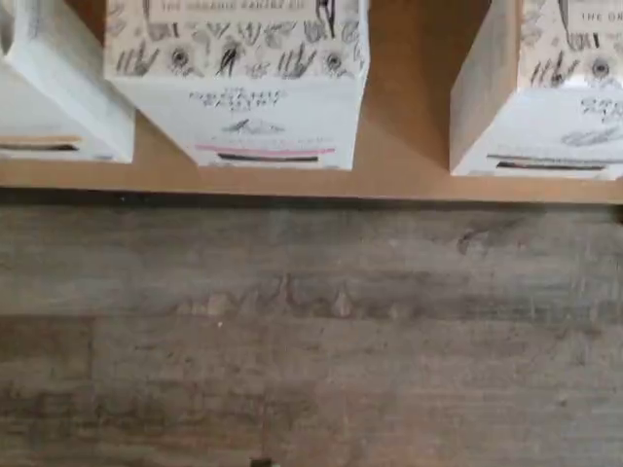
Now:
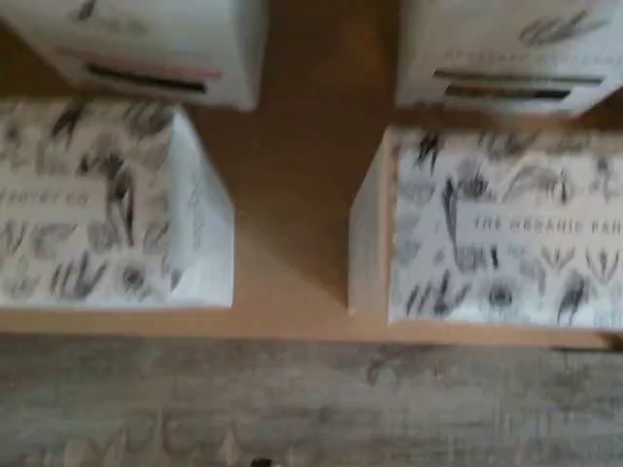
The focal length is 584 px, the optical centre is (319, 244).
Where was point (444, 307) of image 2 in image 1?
[559, 77]
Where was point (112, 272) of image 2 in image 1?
[320, 57]
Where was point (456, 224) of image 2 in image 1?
[568, 16]
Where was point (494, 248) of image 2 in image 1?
[595, 34]
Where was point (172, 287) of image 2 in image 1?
[360, 69]
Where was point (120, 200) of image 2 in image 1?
[325, 6]
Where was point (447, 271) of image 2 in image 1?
[561, 51]
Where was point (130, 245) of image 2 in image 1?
[333, 37]
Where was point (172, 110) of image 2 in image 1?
out of view
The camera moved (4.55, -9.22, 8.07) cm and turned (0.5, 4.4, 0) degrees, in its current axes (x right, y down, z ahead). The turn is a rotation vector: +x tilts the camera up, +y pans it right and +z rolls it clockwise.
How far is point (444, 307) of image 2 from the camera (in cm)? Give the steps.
Match in image 1: (559, 77)
Lens distortion: small
Without the rotation = (559, 77) rotated by (-0.5, -4.4, 0) degrees = (508, 87)
Shift in y = 87 − 307 = -220 px
Pixels from centre = 87 − 244 = -157 px
Depth = (focal length × move down − pixels from centre × move ahead) ÷ shift = (584 × (-9.22) − (-157) × 8.07) ÷ (-220) = (-5384.48 − (-1266.99)) ÷ (-220) = -4117.49 ÷ (-220) = 18.7 cm
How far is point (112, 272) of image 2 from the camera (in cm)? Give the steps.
Match in image 1: (320, 57)
Lens distortion: small
Without the rotation = (320, 57) rotated by (-0.5, -4.4, 0) degrees = (275, 62)
Shift in y = 62 − 272 = -210 px
Pixels from centre = 62 − 244 = -182 px
Depth = (focal length × move down − pixels from centre × move ahead) ÷ shift = (584 × (-9.22) − (-182) × 8.07) ÷ (-210) = (-5384.48 − (-1468.74)) ÷ (-210) = -3915.74 ÷ (-210) = 18.6 cm
